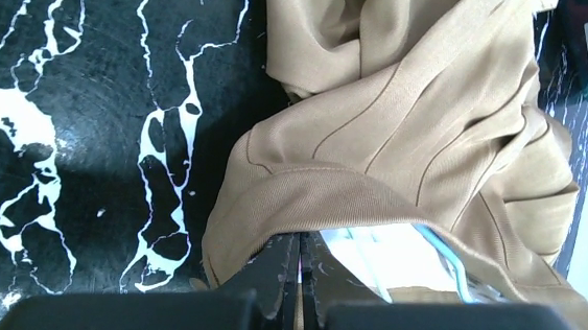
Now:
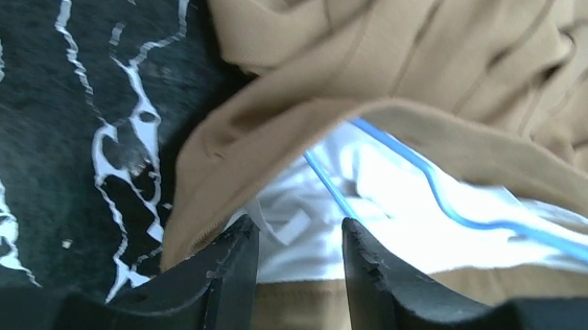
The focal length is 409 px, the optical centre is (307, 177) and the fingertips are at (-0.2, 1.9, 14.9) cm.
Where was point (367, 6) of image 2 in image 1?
[395, 60]
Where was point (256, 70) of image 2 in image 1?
[298, 92]
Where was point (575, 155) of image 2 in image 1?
[504, 206]
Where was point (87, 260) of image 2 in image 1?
[114, 232]
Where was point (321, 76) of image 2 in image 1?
[350, 111]
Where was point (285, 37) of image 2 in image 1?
[328, 71]
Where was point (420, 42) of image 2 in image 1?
[423, 97]
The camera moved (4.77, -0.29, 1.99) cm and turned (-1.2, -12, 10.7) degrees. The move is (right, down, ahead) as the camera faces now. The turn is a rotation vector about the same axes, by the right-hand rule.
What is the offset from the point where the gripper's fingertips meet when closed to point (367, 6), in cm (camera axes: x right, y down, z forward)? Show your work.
In image 1: (395, 60)
Lens distortion: small
Corrected for the turn = (395, 60) rotated by (1.2, 12, -10.7) degrees = (464, 19)
Parallax in x = 464 - 367 = 97 px
Pixels from centre = 464 - 307 = 157 px
Depth = (focal length * move right - pixels from centre * move ahead) / parallax = (409 * 4.77 - 157 * 1.99) / 97 = (1950.93 - 312.43) / 97 = 1638.5 / 97 = 16.9 cm
Right of the camera = (x - centre x) * depth / focal length = (367 - 307) * 16.9 / 409 = 2.5 cm
Down from the camera = (y - centre y) * depth / focal length = (6 - 177) * 16.9 / 409 = -7.1 cm
From the fingertips = (right, down, depth) - fingertips = (2.5, -7.1, 16.9) - (-0.2, 1.9, 14.9) = (2.7, -9.0, 2.0) cm
Would the fingertips close on that exact spot? no
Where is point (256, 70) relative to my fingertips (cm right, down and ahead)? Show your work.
In image 1: (298, 92)
Lens distortion: small
Corrected for the turn = (298, 92) rotated by (1.2, 12, -10.7) degrees = (367, 77)
Parallax in x = 367 - 256 = 111 px
Pixels from centre = 367 - 307 = 60 px
Depth = (focal length * move right - pixels from centre * move ahead) / parallax = (409 * 4.77 - 60 * 1.99) / 111 = (1950.93 - 119.4) / 111 = 1831.53 / 111 = 16.5 cm
Right of the camera = (x - centre x) * depth / focal length = (256 - 307) * 16.5 / 409 = -2.1 cm
Down from the camera = (y - centre y) * depth / focal length = (70 - 177) * 16.5 / 409 = -4.3 cm
From the fingertips = (right, down, depth) - fingertips = (-2.1, -4.3, 16.5) - (-0.2, 1.9, 14.9) = (-1.9, -6.2, 1.6) cm
Would the fingertips close on that exact spot? no
